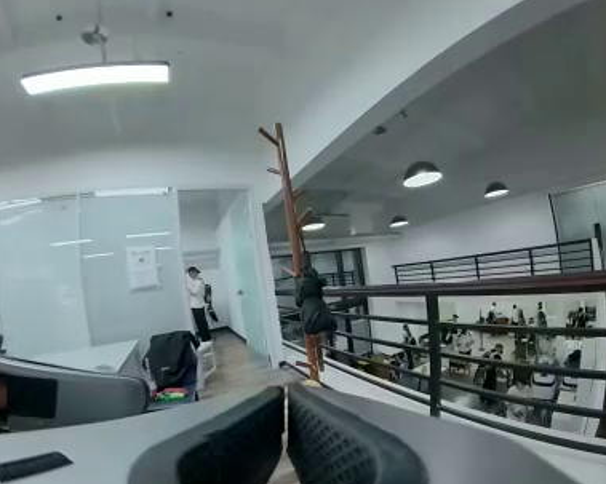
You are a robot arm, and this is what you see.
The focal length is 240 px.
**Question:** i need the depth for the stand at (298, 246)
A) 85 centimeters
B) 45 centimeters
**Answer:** A) 85 centimeters

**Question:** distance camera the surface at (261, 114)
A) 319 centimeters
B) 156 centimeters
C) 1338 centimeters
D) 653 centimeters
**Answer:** A) 319 centimeters

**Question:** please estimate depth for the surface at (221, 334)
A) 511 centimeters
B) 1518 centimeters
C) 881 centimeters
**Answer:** A) 511 centimeters

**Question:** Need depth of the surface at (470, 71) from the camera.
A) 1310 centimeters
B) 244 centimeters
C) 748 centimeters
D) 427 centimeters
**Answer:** B) 244 centimeters

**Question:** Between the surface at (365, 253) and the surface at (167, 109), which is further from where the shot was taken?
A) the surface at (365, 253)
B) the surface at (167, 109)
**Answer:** A) the surface at (365, 253)

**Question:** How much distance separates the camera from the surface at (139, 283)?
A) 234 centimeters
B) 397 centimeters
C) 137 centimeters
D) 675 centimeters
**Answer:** A) 234 centimeters

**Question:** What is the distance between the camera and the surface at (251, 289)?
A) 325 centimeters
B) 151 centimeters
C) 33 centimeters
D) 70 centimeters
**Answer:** A) 325 centimeters

